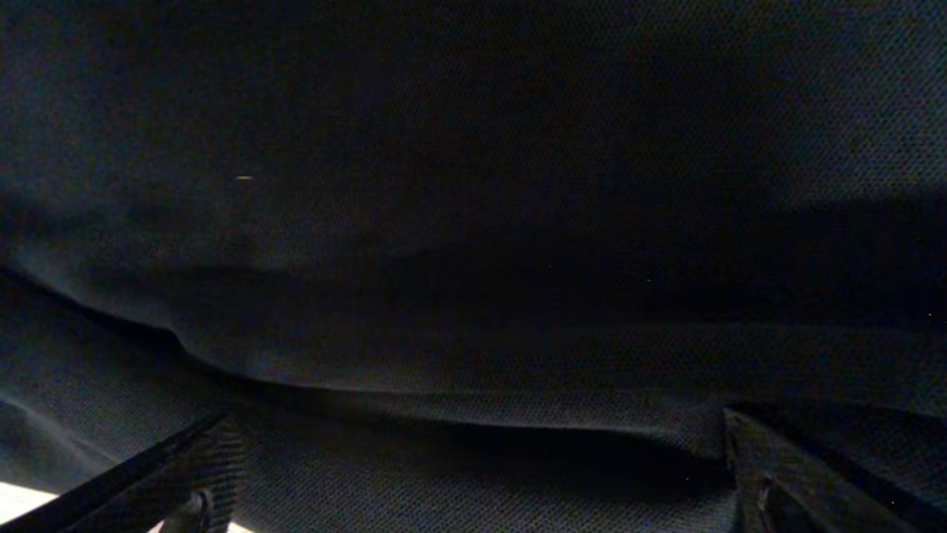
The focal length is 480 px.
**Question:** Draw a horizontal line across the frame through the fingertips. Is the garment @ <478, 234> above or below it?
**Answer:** In the frame, the garment @ <478, 234> is above the fingertips.

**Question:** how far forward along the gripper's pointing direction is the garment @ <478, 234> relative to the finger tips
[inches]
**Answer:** That'd be 1.0 in.

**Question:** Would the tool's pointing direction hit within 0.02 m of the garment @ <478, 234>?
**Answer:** No.

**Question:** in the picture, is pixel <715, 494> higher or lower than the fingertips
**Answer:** In the picture, pixel <715, 494> appears lower than the fingertips.

